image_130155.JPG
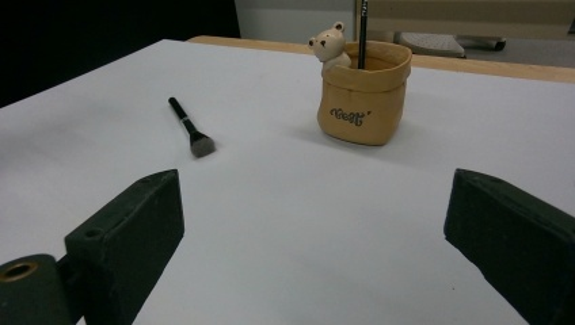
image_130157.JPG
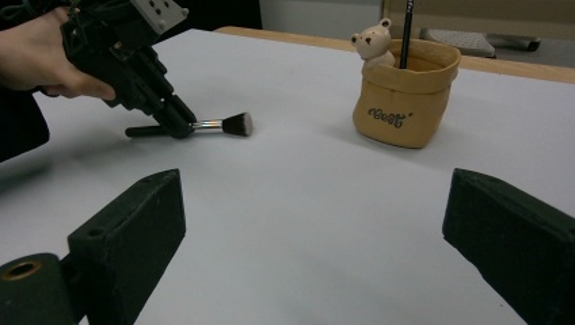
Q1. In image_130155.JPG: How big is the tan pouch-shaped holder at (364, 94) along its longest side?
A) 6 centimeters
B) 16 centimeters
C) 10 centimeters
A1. C)

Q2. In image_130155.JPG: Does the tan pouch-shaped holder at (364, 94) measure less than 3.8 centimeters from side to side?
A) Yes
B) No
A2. B)

